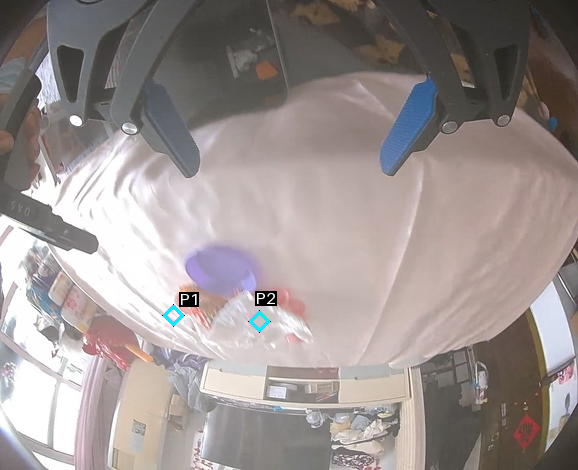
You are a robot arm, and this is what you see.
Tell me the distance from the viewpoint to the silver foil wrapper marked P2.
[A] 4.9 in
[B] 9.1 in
B

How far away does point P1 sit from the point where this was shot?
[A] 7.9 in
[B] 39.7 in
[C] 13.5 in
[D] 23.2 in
C

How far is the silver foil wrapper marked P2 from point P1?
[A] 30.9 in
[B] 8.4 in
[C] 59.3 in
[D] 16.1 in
B

